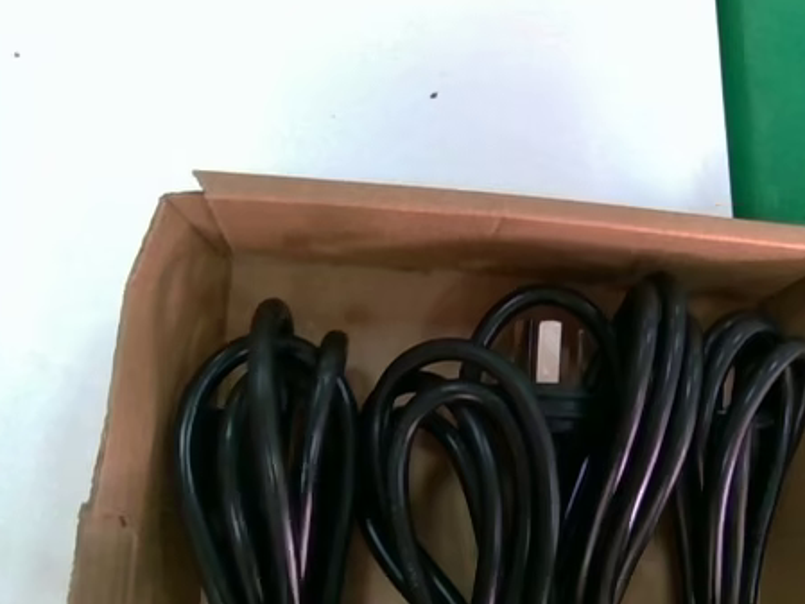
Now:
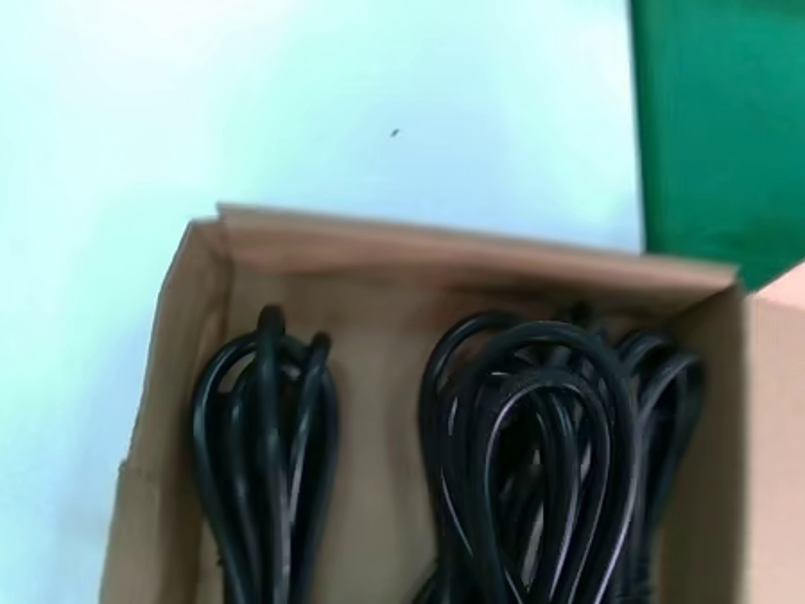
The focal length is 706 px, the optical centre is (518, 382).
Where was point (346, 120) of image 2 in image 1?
[363, 72]
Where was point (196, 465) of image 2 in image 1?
[181, 502]
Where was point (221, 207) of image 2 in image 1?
[200, 176]
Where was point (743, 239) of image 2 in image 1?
out of view
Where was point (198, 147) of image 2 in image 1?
[185, 111]
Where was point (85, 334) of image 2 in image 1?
[57, 340]
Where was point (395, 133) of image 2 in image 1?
[421, 85]
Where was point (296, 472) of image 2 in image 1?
[306, 505]
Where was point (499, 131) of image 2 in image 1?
[547, 79]
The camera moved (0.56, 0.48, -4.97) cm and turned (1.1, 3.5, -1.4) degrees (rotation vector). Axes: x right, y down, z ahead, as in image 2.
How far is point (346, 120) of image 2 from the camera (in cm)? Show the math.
In image 1: (363, 72)
Lens distortion: small
With the camera's turn undone = (363, 72) rotated by (-1.1, -3.5, 1.4) degrees = (326, 79)
Shift in y = 79 - 120 = -41 px
Pixels from centre = 79 - 382 = -303 px
Depth = (focal length × move down - pixels from centre × move ahead) / shift = (706 × 0.48 - (-303) × (-4.97)) / (-41) = (338.88 - 1505.91) / (-41) = -1167.03 / (-41) = 28.5 cm
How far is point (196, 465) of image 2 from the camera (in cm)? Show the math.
In image 1: (181, 502)
Lens distortion: small
With the camera's turn undone = (181, 502) rotated by (-1.1, -3.5, 1.4) degrees = (122, 511)
Shift in x = 122 - 196 = -74 px
Pixels from centre = 122 - 518 = -396 px
Depth = (focal length × move right - pixels from centre × move ahead) / shift = (706 × 0.56 - (-396) × (-4.97)) / (-74) = (395.36 - 1968.12) / (-74) = -1572.76 / (-74) = 21.3 cm
